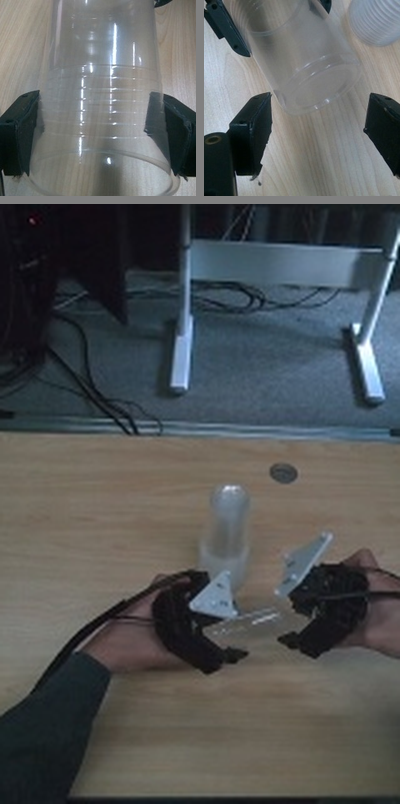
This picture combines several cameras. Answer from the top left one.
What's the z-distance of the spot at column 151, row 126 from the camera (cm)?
7.4 cm
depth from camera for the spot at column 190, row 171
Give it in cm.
7.8 cm
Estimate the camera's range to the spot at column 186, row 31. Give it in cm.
20.6 cm
